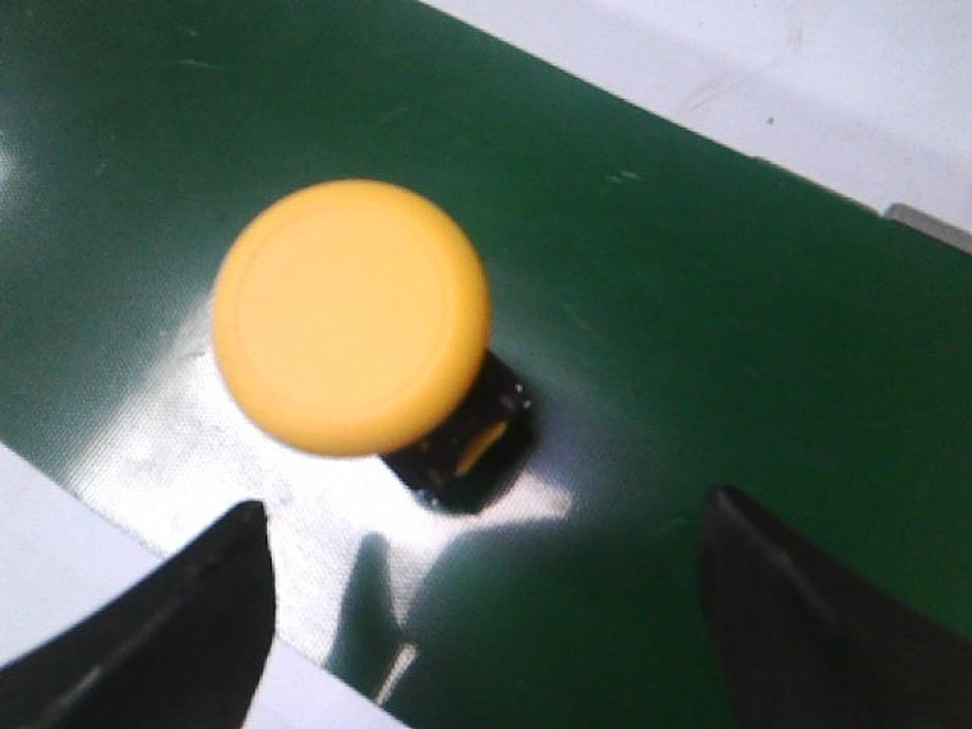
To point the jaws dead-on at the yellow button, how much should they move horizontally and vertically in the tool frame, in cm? 2.0 to the left and 4.1 up
